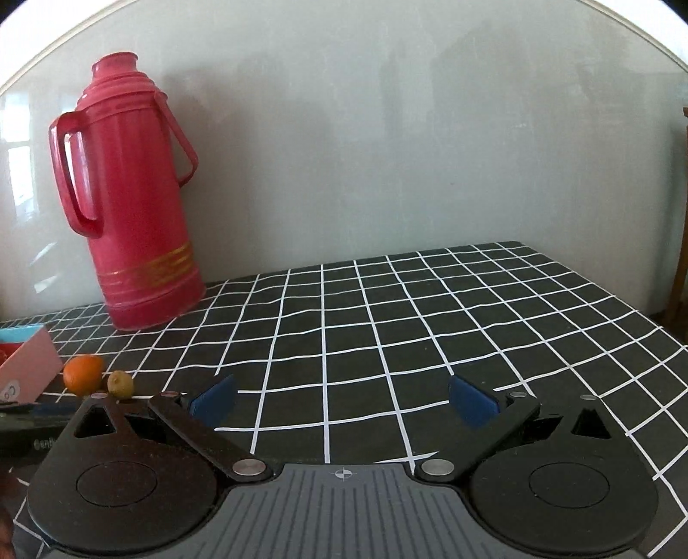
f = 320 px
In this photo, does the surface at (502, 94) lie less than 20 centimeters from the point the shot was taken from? no
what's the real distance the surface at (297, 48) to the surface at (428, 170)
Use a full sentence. A straight line from the surface at (297, 48) to the surface at (428, 170) would be 27.2 centimeters long.
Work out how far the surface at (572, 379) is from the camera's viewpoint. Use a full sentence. The range from the camera to the surface at (572, 379) is 18.8 centimeters.
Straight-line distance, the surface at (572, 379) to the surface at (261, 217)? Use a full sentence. A straight line from the surface at (572, 379) to the surface at (261, 217) would be 43.2 centimeters long.
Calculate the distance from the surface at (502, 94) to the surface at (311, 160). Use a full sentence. The straight-line distance between the surface at (502, 94) and the surface at (311, 160) is 33.6 centimeters.
